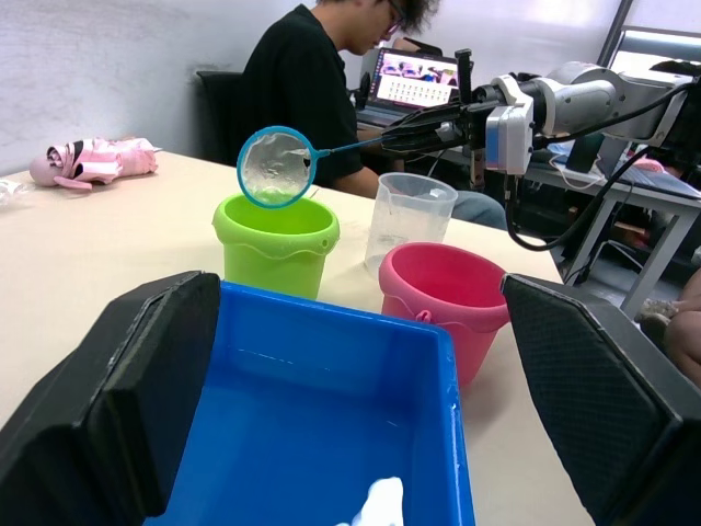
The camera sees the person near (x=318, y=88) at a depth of 87.1 cm.
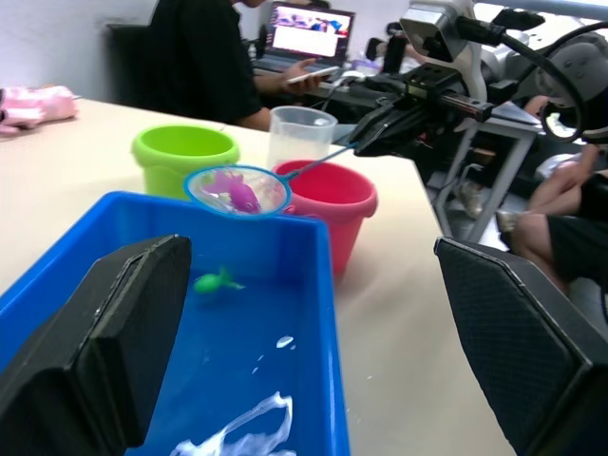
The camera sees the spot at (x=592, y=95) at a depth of 30.9 cm.
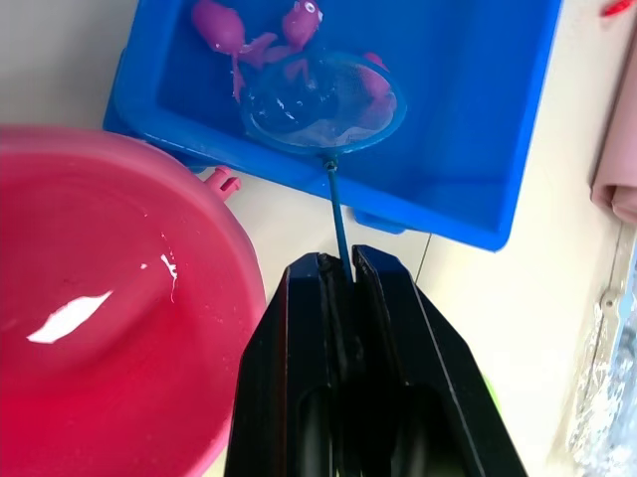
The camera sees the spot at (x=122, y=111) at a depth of 11.7 cm.
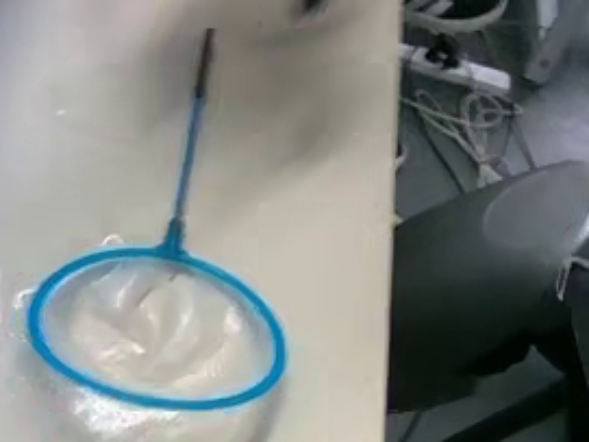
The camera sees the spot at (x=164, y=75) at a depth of 34.3 cm.
